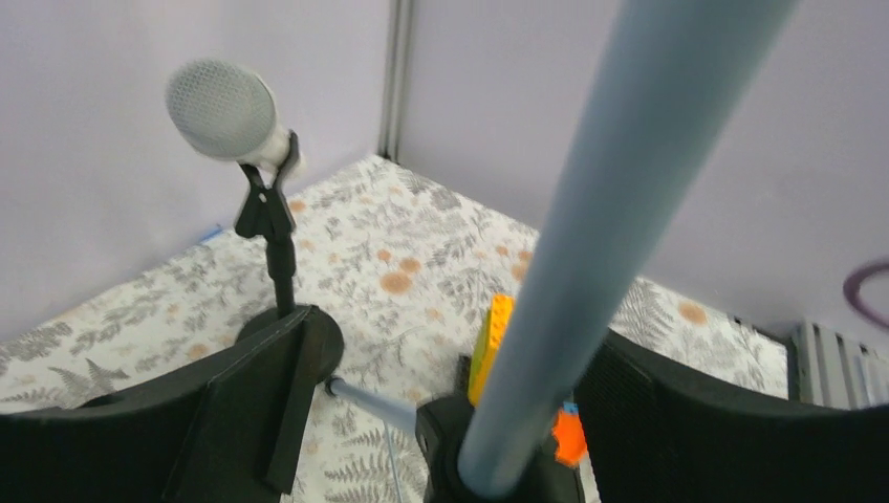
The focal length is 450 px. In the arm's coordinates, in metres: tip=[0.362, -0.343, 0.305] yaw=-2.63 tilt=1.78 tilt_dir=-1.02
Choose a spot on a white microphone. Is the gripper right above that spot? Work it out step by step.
White microphone: pixel (222, 110)
Where the gripper would land: below the image
Error right in the image ≈ -0.108 m
Error up in the image ≈ 0.101 m
Image right, in the arm's axes = (cos(yaw), sin(yaw)) = (cos(-2.63), sin(-2.63)) = (-0.872, -0.490)
Image up, in the arm's axes = (-sin(yaw), cos(yaw)) = (0.490, -0.872)
Move = error right * image right + error up * image up = -0.108 * (-0.872, -0.490) + 0.101 * (0.490, -0.872) = (0.144, -0.035) m
New position = tip + move = (0.362, -0.343) + (0.144, -0.035) = (0.506, -0.378) m
Length of the move = sqrt(0.144^2 + (-0.035)^2) = 0.148 m
Lined up (within 0.02 m)? 0.148 >= 0.02, so no
